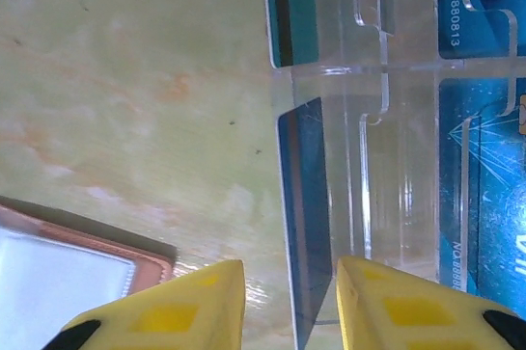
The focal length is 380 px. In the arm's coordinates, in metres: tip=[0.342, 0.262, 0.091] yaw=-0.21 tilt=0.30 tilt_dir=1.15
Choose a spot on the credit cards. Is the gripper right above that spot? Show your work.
Credit cards: pixel (512, 186)
Going straight down, the gripper lands at: (283, 223)
Gap right in the image ≈ 0.065 m
Gap up in the image ≈ 0.016 m
Image right, in the arm's axes = (cos(yaw), sin(yaw)) = (cos(-0.21), sin(-0.21)) = (0.978, -0.208)
Image up, in the arm's axes = (-sin(yaw), cos(yaw)) = (0.208, 0.978)
Move = gap right · image right + gap up · image up = 0.065 · (0.978, -0.208) + 0.016 · (0.208, 0.978) = (0.067, 0.002) m
Goal = tip + move = (0.342, 0.262) + (0.067, 0.002) = (0.409, 0.264) m
Distance to move = √(0.067² + 0.002²) = 0.067 m
Lined up (within 0.02 m)? 0.067 ≥ 0.02, so no
